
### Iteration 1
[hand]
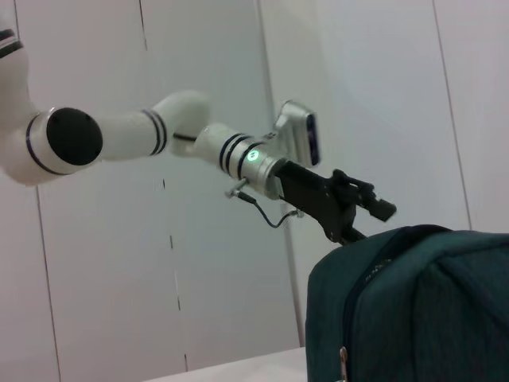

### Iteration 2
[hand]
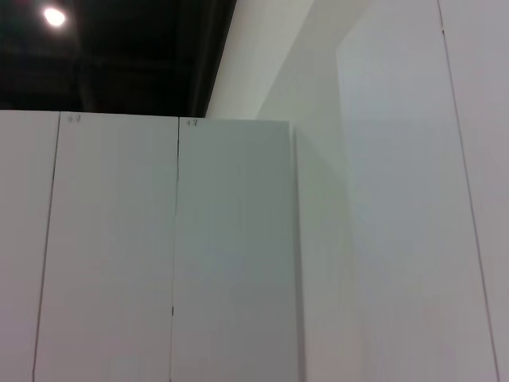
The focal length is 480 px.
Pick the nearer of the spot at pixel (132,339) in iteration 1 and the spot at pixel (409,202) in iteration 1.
spot at pixel (409,202) in iteration 1
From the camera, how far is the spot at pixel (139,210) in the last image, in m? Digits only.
1.38
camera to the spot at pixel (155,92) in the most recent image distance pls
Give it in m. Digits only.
5.96
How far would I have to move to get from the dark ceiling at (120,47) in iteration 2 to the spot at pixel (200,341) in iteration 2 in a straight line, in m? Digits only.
4.80
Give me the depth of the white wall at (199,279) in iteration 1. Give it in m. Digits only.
1.39
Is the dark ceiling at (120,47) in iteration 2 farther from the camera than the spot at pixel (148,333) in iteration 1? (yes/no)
yes
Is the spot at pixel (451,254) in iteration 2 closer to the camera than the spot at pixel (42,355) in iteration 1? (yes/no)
yes
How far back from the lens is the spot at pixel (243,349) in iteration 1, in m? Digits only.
1.37
